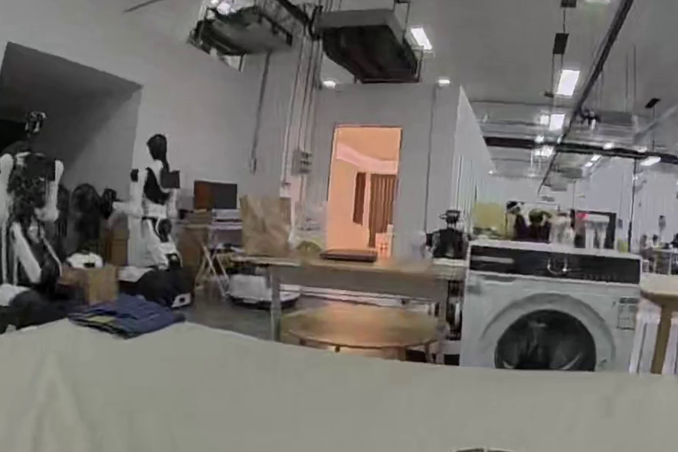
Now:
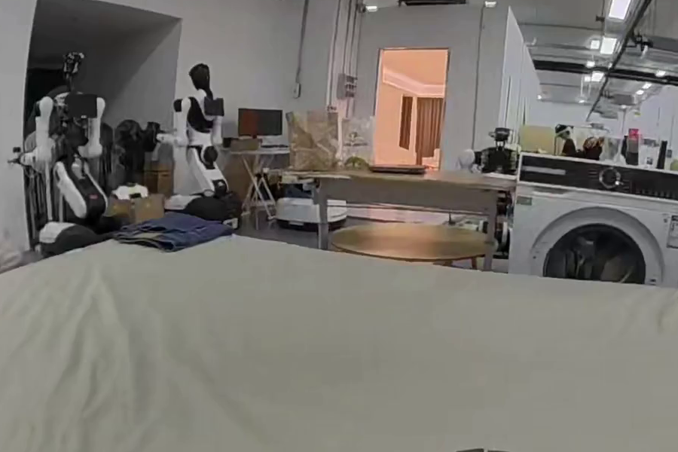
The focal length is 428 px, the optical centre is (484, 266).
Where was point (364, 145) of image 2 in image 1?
[317, 230]
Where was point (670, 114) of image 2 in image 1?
[618, 184]
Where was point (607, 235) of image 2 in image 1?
[557, 319]
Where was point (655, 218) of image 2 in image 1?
[604, 301]
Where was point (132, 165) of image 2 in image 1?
[88, 231]
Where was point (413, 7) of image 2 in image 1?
[367, 85]
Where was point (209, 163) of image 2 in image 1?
[164, 235]
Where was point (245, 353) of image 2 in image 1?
out of view
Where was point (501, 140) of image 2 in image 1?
[451, 222]
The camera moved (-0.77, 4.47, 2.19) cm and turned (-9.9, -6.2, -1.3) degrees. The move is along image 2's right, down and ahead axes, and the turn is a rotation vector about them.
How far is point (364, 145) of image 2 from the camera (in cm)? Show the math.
In image 1: (317, 230)
Lens distortion: too large to triangulate
Depth ≈ 190.9 cm
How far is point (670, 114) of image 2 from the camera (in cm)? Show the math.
In image 1: (618, 184)
Lens distortion: too large to triangulate
Depth ≈ 720.1 cm
